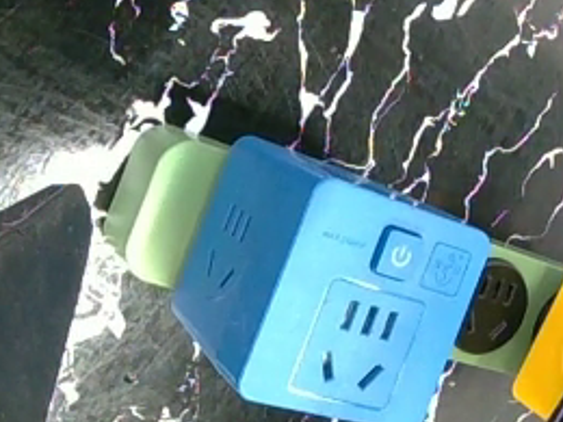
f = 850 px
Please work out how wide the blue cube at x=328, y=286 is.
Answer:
7.9 cm
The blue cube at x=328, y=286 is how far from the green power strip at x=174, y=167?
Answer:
6.9 cm
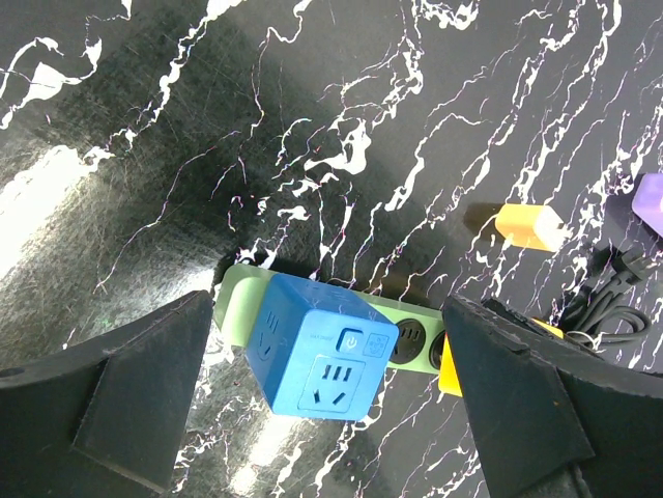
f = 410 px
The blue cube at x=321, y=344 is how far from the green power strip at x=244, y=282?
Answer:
6.7 cm
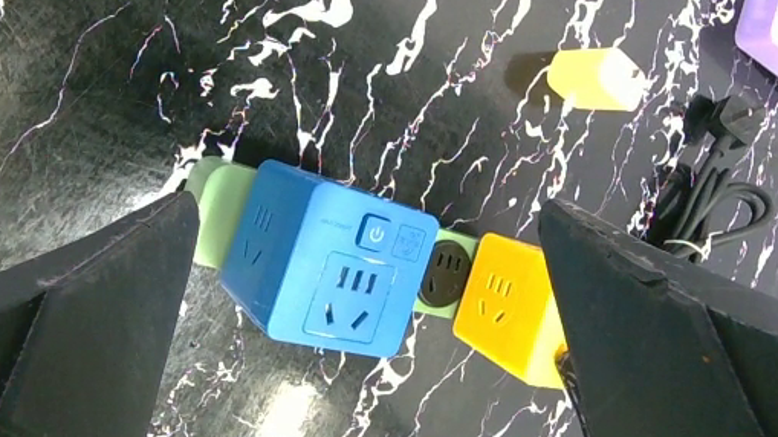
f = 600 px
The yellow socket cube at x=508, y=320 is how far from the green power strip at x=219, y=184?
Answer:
15.4 cm
